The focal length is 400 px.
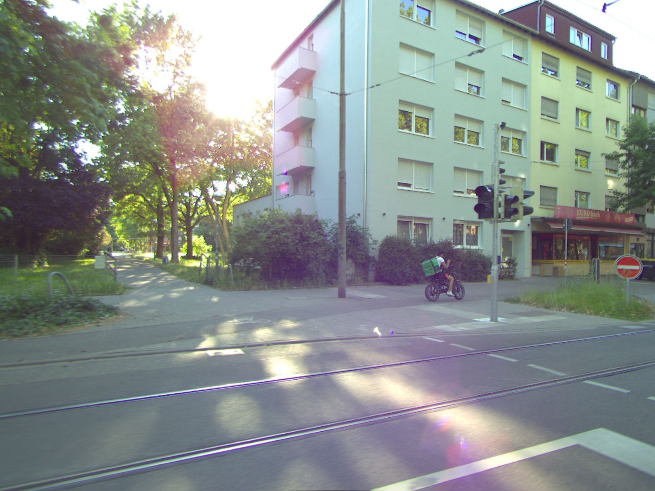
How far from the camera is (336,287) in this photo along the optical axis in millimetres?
13482

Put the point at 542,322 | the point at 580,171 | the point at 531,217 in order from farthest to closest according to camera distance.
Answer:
the point at 580,171
the point at 531,217
the point at 542,322

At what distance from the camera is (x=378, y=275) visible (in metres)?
18.3

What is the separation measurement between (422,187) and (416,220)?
1.72 metres

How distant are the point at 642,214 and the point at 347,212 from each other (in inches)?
1088

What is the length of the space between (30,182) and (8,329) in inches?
747

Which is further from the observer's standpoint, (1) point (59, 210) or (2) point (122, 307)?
(1) point (59, 210)

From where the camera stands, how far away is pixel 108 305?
960 cm

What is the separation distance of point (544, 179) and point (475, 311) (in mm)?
19970

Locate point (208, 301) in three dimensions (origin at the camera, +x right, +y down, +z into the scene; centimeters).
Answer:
(-332, 152, 1139)

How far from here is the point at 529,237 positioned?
28.0m

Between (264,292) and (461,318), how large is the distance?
22.4 ft

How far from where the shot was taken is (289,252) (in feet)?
54.8

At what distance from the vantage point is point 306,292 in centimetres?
1390

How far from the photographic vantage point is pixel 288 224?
1647 cm

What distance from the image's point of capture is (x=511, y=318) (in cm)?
941

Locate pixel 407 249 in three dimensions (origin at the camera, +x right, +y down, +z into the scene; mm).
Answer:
(3630, 169, 18232)

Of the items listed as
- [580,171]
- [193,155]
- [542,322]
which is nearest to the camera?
[542,322]

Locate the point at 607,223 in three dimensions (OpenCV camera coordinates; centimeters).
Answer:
(2009, -151, 2855)

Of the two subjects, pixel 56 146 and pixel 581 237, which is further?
pixel 581 237

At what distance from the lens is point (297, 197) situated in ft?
78.4

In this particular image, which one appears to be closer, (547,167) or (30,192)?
(30,192)

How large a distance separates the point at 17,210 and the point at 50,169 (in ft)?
11.1
